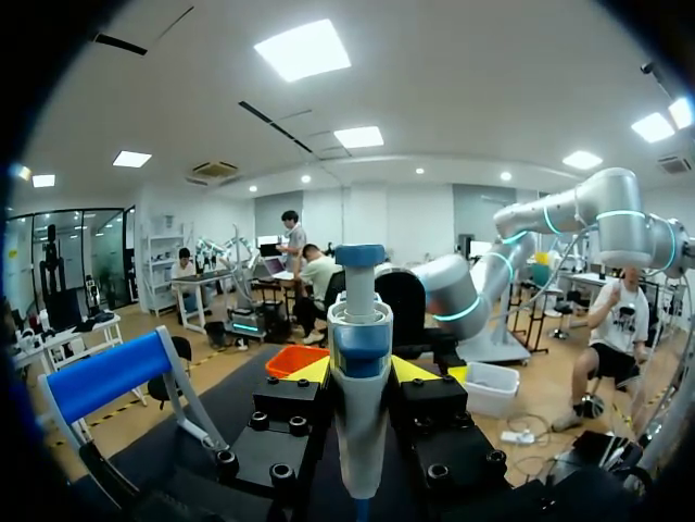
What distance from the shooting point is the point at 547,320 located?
2751 mm

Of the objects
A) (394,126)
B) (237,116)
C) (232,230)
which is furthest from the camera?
(232,230)

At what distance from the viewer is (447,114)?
6.774 feet

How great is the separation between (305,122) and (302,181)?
8.221ft

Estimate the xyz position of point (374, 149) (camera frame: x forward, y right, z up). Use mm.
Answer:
(3364, 255, 1975)

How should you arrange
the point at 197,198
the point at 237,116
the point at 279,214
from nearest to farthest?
the point at 237,116, the point at 197,198, the point at 279,214

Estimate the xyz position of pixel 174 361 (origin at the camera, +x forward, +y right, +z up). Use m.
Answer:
(0.282, -0.318, -0.155)

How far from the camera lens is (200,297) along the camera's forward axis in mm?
2543

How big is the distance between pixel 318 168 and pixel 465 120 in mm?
2673

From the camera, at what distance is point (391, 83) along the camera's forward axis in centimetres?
156.9

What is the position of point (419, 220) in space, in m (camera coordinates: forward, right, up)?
(5.112, 1.415, 1.185)

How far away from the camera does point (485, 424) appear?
3.654 feet

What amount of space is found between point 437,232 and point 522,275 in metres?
2.259

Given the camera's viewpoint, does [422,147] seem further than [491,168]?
No

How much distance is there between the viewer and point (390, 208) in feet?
17.089

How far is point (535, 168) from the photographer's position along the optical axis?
2916 mm

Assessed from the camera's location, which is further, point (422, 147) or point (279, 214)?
point (279, 214)

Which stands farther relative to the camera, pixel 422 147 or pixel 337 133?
pixel 422 147

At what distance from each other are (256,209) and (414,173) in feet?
14.281

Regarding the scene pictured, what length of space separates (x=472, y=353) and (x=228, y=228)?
5860 mm

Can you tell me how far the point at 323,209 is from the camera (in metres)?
5.585

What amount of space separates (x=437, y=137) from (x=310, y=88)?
1945mm

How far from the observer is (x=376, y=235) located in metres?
5.185
